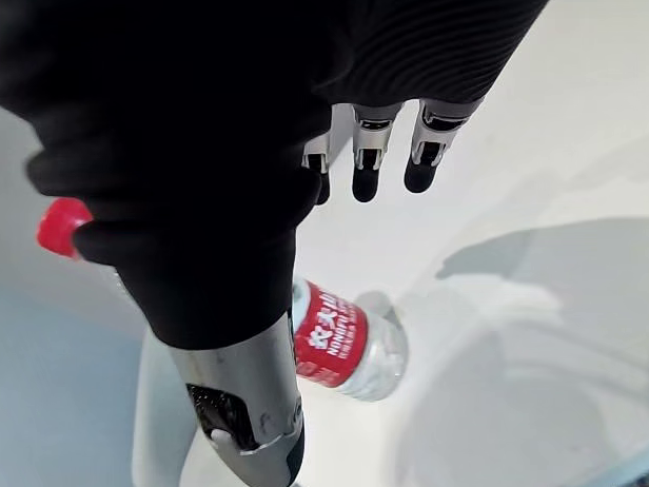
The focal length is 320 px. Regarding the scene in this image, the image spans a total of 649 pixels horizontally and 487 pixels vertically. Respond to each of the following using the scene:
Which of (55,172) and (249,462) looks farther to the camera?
(249,462)

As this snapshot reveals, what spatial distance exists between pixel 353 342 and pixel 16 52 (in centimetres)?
18.2

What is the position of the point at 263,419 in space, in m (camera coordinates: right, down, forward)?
(-0.014, 0.042, 0.074)

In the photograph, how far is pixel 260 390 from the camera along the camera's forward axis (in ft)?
0.23

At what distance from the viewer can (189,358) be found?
0.207ft

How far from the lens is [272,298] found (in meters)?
0.06

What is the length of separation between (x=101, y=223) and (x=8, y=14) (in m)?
0.03

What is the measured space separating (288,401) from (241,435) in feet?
0.04

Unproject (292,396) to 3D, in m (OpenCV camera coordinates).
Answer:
(-0.008, 0.040, 0.080)

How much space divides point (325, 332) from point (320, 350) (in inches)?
0.42

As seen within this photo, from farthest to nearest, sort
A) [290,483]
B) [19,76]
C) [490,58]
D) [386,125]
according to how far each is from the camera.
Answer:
1. [386,125]
2. [290,483]
3. [490,58]
4. [19,76]

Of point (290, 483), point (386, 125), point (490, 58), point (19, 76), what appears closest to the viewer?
point (19, 76)

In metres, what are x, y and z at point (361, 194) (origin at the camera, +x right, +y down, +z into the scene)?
(0.020, -0.026, 0.170)

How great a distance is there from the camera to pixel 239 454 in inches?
2.99

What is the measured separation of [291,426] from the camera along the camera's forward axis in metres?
0.08

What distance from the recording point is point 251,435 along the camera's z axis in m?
0.07

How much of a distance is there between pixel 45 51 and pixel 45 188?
0.85 inches

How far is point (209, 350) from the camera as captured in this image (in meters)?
0.06

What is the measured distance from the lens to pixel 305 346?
0.18m

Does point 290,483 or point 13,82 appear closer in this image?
point 13,82

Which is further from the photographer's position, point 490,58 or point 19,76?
point 490,58

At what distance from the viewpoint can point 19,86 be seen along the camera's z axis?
0.04 m
